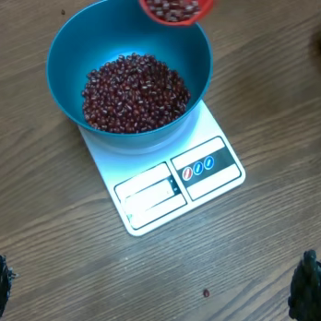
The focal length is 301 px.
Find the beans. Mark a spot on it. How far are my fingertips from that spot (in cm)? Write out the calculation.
Where the fingertips would meet: at (152, 273), depth ≈ 9.5 cm
Beans: at (137, 92), depth ≈ 33.9 cm
Ahead = object depth − fingertip depth = 33.9 − 9.5 = 24.4 cm
Right of the fingertips ≈ -2.0 cm
Down from the fingertips ≈ -11.8 cm
Total distance = √(ahead² + right² + down²) = √(24.4² + (-2.0)² + (-11.8)²) = 27.2 cm
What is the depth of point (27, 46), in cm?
43.8
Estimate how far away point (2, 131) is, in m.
0.394
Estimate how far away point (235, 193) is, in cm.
36.0
